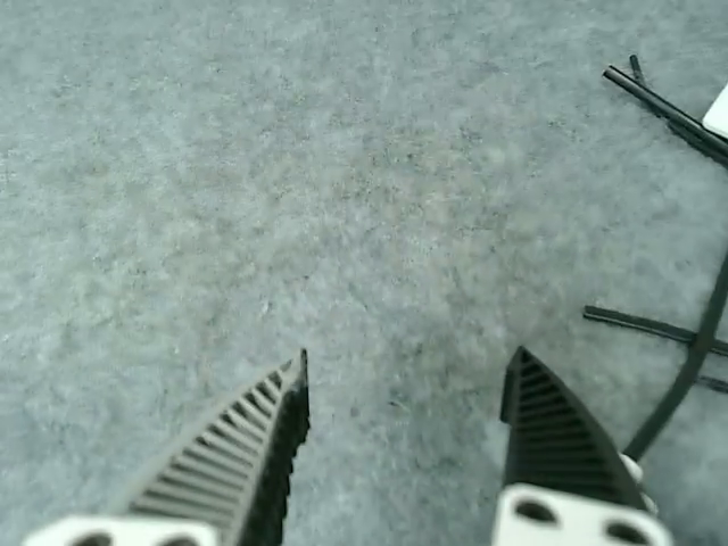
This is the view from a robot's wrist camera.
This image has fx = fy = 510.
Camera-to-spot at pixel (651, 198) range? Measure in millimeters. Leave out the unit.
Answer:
219
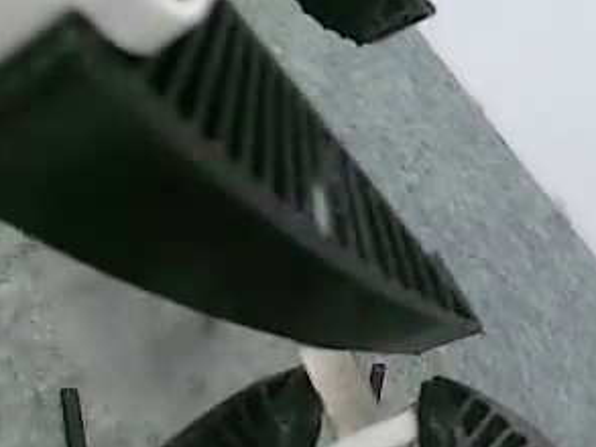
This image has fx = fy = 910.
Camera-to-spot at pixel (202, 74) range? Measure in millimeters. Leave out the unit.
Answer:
88
